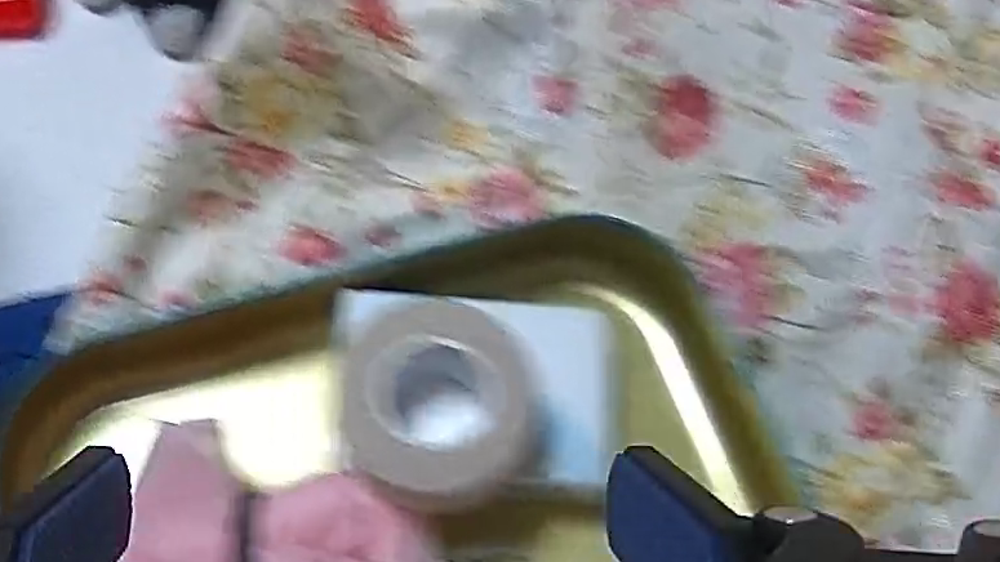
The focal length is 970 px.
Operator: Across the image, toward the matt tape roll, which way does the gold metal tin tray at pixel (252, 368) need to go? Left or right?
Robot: Right
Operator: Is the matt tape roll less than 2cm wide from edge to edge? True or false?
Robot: False
